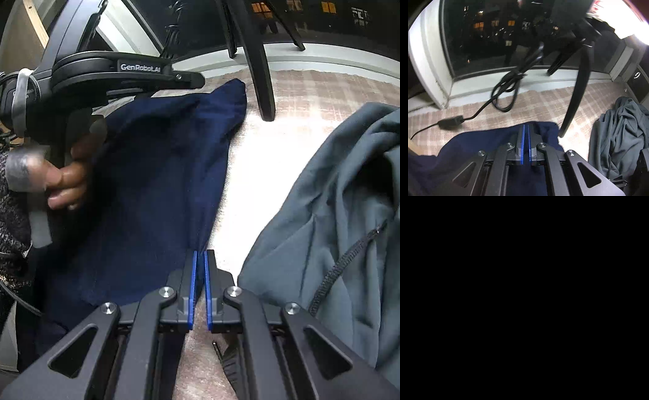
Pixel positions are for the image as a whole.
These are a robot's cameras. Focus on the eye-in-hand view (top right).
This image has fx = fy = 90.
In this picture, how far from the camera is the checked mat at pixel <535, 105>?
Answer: 19.4 centimetres
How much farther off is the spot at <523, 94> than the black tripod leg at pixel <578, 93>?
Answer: 10.2 centimetres
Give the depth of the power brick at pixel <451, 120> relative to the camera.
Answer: 10.3 centimetres
